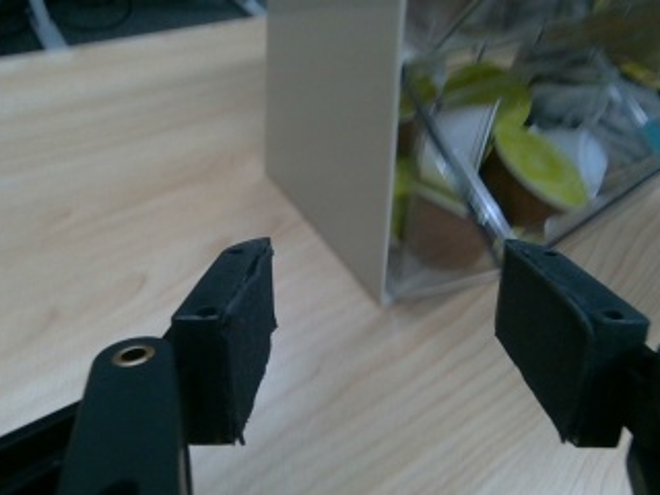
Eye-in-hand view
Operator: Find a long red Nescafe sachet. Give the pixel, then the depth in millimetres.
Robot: I don't see the long red Nescafe sachet anywhere in the frame.
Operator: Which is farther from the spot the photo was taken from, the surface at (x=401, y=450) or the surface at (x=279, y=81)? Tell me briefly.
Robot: The surface at (x=279, y=81), it's more distant.
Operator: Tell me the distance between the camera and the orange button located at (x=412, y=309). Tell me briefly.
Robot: I can't see the orange button here.
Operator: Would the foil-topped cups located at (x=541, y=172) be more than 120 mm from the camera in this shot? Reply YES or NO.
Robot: YES.
